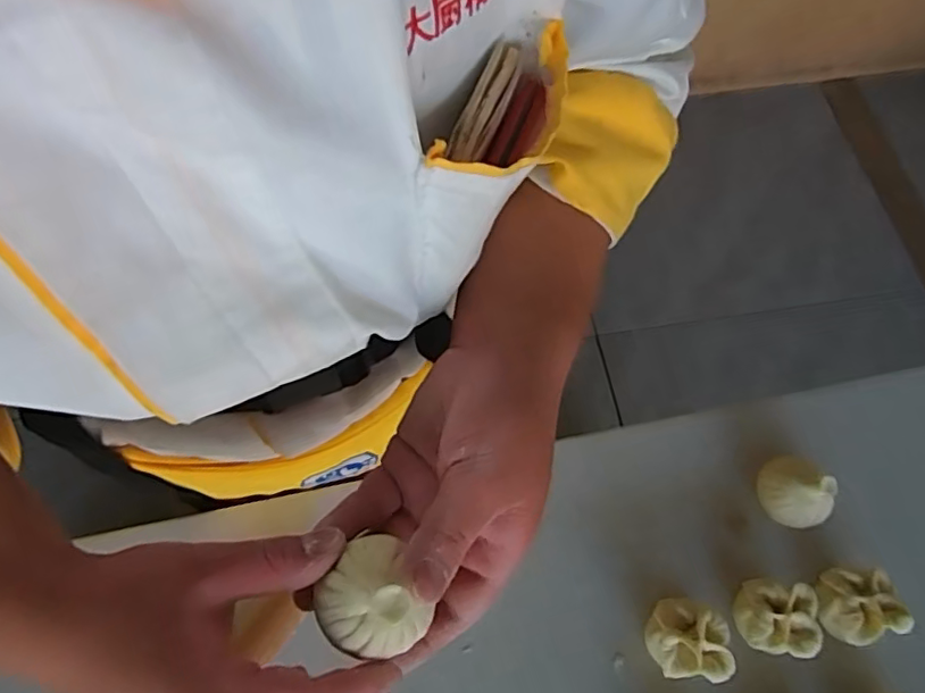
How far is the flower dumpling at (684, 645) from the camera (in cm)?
40.3
